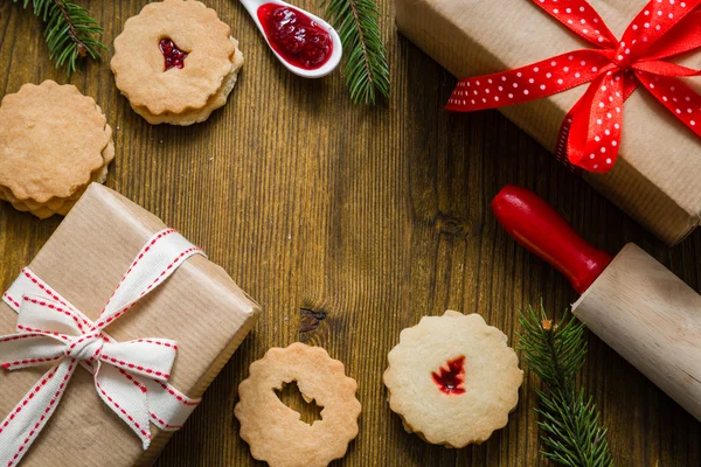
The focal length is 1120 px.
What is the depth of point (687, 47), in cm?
53.0
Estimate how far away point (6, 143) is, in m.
0.606
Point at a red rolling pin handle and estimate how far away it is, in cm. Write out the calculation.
Position in the image: (548, 236)
Edges: (498, 194), (597, 276)
Size in the image = sqrt((597 - 498)^2 + (276 - 194)^2) = 129 px
Physical size: about 6.7 cm
Depth = focal length * physical size / size in the image = 1120 * 6.7 / 129 = 58.2 cm
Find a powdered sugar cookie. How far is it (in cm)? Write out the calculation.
Position in the image: (452, 380)
Edges: (396, 346), (508, 412)
Size in the image = sqrt((508 - 396)^2 + (412 - 346)^2) = 130 px
Physical size: about 6.8 cm
Depth = focal length * physical size / size in the image = 1120 * 6.8 / 130 = 58.6 cm
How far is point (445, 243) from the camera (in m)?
0.616
